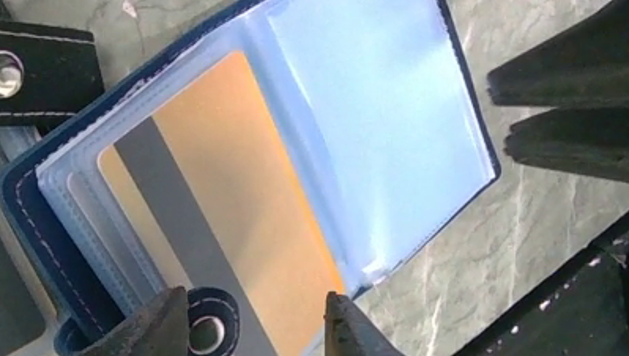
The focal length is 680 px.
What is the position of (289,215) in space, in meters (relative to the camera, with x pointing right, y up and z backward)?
(-0.007, -0.011, -0.193)

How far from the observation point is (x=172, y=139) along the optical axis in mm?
162

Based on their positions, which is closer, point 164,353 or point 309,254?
point 164,353

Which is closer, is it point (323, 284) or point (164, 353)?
point (164, 353)

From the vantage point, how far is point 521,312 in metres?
0.294

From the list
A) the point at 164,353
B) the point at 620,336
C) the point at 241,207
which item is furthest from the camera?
the point at 620,336

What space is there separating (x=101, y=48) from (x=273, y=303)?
82 mm

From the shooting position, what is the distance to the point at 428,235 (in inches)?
9.15

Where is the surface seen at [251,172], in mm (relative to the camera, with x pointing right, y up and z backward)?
(-17, 1, -181)

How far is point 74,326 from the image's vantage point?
0.515 ft

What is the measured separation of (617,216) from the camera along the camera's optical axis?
32.5 centimetres

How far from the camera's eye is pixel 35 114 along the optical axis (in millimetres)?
144

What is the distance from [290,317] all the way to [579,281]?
0.565ft

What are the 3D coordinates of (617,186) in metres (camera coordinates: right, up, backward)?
(0.140, -0.005, -0.321)

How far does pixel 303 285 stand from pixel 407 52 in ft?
0.260

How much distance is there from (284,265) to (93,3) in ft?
0.280

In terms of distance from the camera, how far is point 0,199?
142 mm

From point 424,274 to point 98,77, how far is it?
0.473 ft

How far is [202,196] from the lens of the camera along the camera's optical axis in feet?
0.553

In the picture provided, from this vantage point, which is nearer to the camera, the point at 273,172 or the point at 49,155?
the point at 49,155

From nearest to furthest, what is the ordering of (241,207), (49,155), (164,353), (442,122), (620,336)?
(164,353)
(49,155)
(241,207)
(442,122)
(620,336)

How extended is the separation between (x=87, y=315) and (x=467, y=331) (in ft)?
0.545

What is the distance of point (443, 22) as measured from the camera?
0.226 metres
